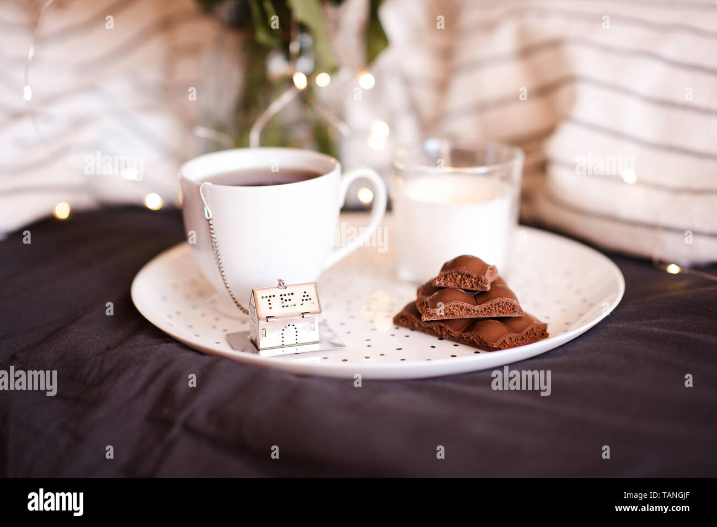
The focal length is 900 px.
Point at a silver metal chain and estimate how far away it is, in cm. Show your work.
Pixel: (217, 248)
Opposite edges: (199, 187), (244, 313)
Size in pixels = √((244 - 199)² + (313 - 187)²) = 134 px
Real size ≈ 7.0 cm
Depth = focal length × real size / size in pixels = 900 × 7.0 / 134 = 47.0 cm
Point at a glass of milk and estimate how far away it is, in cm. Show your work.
Pixel: (454, 204)
Opposite edges: (398, 273), (507, 144)
Size in pixels = √((507 - 398)² + (273 - 144)²) = 169 px
Real size ≈ 10.0 cm
Depth = focal length × real size / size in pixels = 900 × 10.0 / 169 = 53.3 cm
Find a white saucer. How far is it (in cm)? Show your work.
Pixel: (375, 300)
Opposite edges: (139, 311), (619, 300)
Size in pixels = √((619 - 139)² + (311 - 300)²) = 480 px
Real size ≈ 26.9 cm
Depth = focal length × real size / size in pixels = 900 × 26.9 / 480 = 50.4 cm
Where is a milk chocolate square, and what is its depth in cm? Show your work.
Pixel: (478, 329)
Opposite edges: (394, 322), (547, 336)
Size in pixels = √((547 - 394)² + (336 - 322)²) = 154 px
Real size ≈ 7.7 cm
Depth = focal length × real size / size in pixels = 900 × 7.7 / 154 = 45.0 cm
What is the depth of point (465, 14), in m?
0.664
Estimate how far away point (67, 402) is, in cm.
42.5
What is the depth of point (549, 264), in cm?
56.1
